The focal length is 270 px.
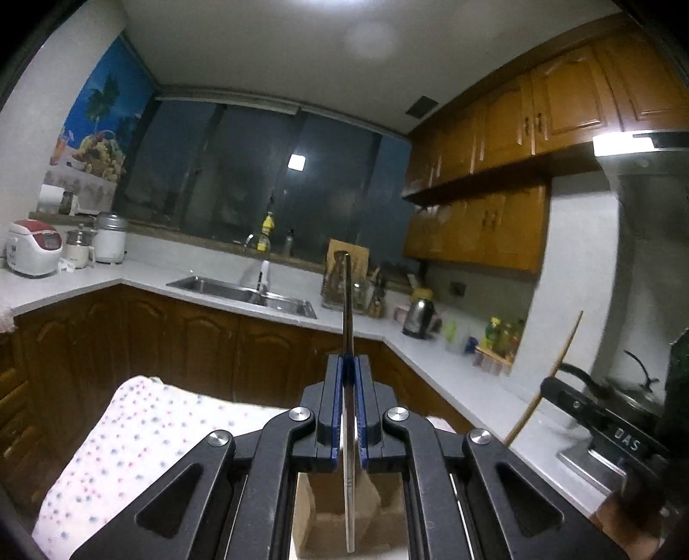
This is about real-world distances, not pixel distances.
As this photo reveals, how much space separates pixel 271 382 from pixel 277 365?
0.10 metres

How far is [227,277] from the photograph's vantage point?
64.72 inches

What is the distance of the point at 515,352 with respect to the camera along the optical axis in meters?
1.06

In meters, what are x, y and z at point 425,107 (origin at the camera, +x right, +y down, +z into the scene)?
(0.533, -1.299, 1.444)

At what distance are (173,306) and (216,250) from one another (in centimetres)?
63.5

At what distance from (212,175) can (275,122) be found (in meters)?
0.65

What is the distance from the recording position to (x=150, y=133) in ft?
4.72

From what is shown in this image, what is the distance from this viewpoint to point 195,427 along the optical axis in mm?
371

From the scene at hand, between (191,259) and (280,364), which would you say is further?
(191,259)

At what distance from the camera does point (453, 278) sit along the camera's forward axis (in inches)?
70.46

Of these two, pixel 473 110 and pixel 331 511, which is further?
pixel 473 110

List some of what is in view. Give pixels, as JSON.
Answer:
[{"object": "dotted cloth", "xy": [129, 431]}, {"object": "stove pan", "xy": [625, 388]}, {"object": "thin metal utensil", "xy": [347, 328]}, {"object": "wooden holder", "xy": [345, 517]}]

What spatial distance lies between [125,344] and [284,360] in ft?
2.95

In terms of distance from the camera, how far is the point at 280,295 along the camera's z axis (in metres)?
1.74

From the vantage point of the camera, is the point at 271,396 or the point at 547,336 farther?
the point at 271,396

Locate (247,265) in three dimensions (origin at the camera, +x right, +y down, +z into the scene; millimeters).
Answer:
(-673, -194, 1669)

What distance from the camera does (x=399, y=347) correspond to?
1165 mm

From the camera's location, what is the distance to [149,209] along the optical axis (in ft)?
5.14
